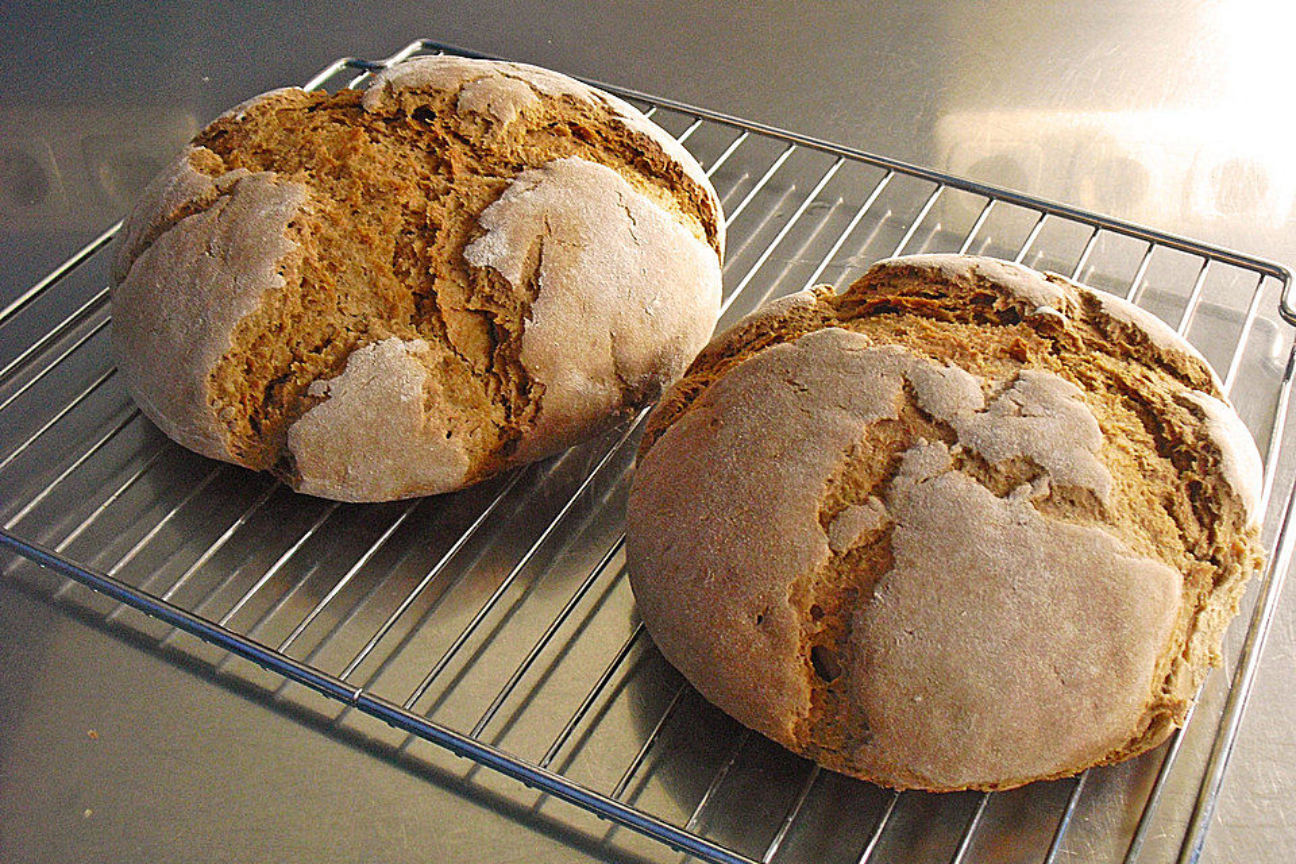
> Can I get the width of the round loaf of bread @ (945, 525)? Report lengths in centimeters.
21.0 centimeters
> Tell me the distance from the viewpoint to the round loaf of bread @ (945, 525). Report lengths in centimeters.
60.7 centimeters
